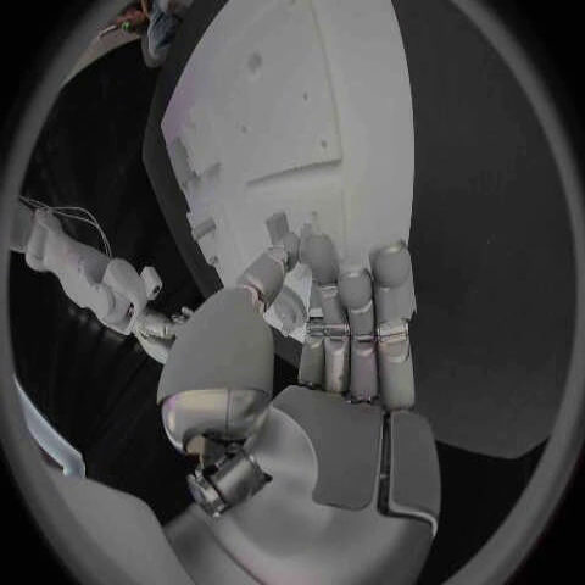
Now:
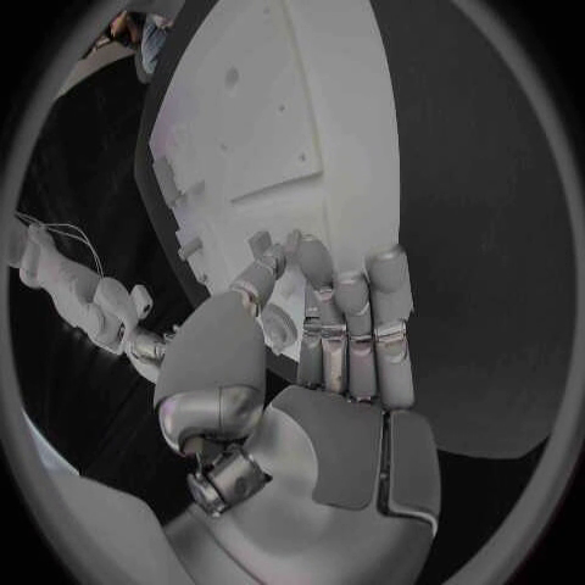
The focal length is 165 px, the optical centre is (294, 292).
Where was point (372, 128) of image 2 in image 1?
[390, 122]
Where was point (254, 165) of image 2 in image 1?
[274, 148]
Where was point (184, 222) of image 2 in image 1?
[196, 203]
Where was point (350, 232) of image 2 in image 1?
[365, 218]
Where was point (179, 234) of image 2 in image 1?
[190, 216]
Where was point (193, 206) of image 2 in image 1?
[207, 188]
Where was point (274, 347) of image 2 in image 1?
[284, 329]
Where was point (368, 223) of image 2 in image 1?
[383, 211]
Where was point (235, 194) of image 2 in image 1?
[253, 176]
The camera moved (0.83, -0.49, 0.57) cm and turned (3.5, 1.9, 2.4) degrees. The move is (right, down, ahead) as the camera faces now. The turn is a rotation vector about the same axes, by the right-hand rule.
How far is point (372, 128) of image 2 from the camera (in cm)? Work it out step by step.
Match in image 1: (390, 122)
Lens distortion: too large to triangulate
Estimated depth: about 7.3 cm
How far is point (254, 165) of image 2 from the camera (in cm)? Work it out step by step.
Match in image 1: (274, 148)
Lens distortion: too large to triangulate
Estimated depth: about 12.0 cm
